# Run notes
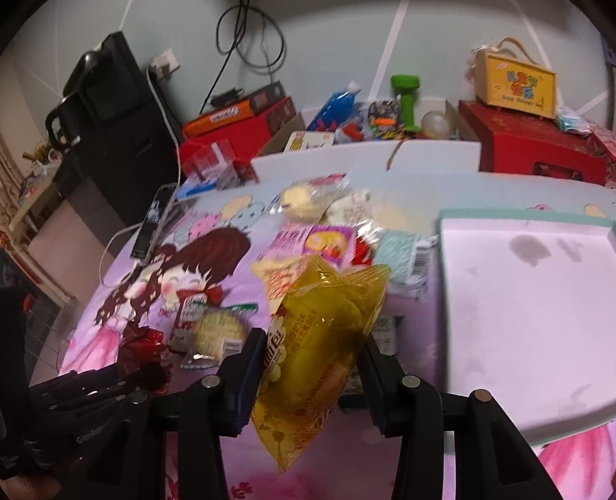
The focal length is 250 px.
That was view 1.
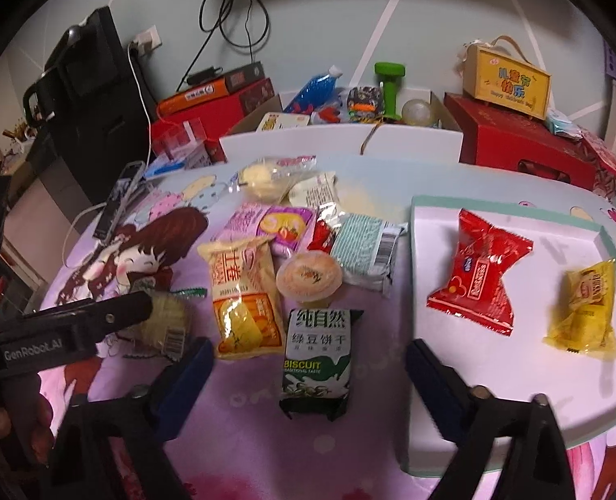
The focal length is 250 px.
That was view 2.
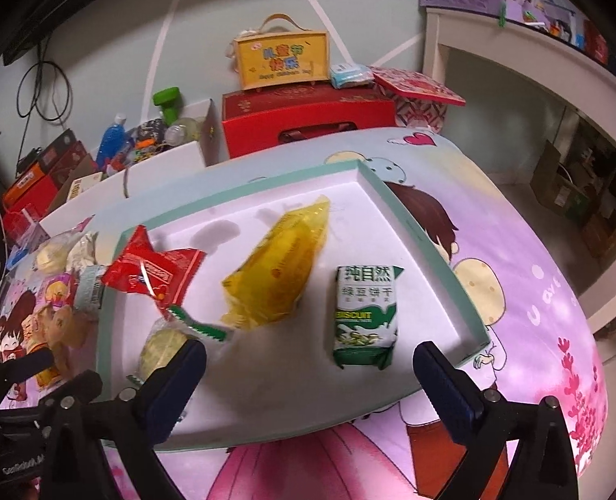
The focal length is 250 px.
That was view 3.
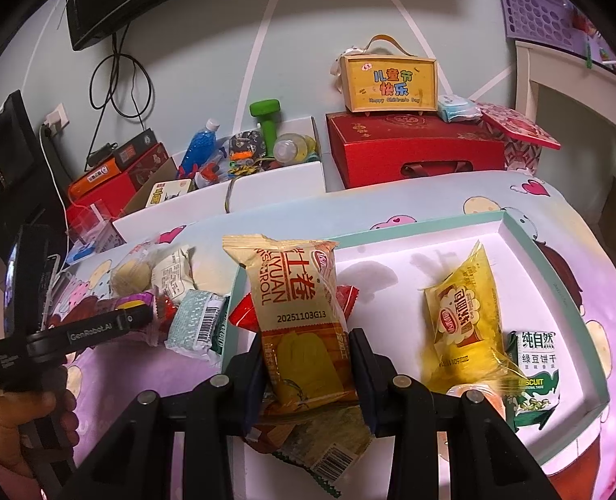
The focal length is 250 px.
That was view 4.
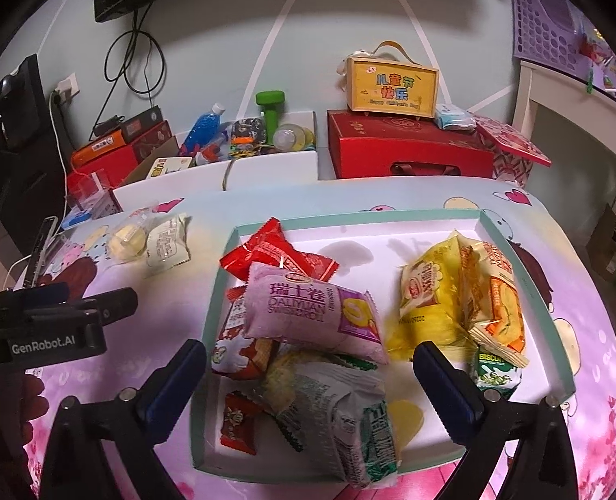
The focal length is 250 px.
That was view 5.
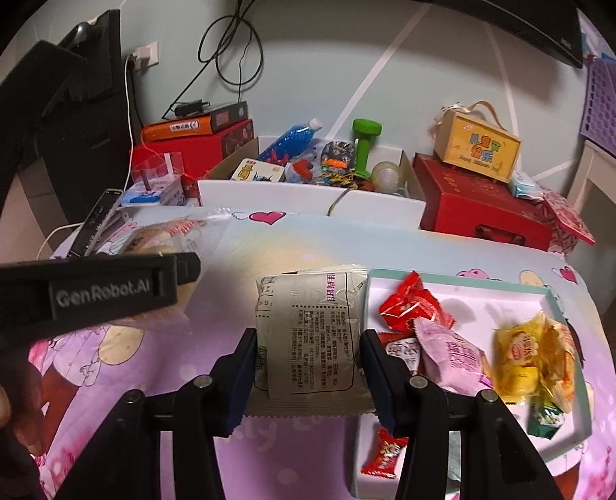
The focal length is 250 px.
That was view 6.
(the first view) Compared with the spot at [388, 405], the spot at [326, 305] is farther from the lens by 1.3 inches.
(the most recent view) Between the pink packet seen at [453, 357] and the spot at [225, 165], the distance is 21.6 inches.
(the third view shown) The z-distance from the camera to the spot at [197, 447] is 4.4 inches.
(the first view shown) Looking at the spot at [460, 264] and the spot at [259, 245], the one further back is the spot at [259, 245].
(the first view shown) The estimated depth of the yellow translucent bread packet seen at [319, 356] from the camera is 3.6 inches.
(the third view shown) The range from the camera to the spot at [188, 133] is 15.9 inches.
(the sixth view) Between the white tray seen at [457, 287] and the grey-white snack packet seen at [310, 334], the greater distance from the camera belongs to the white tray.
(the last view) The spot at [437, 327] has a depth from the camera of 7.0 inches.
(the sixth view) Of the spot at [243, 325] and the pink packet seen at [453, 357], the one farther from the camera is the spot at [243, 325].
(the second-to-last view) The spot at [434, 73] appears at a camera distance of 15.9 inches.
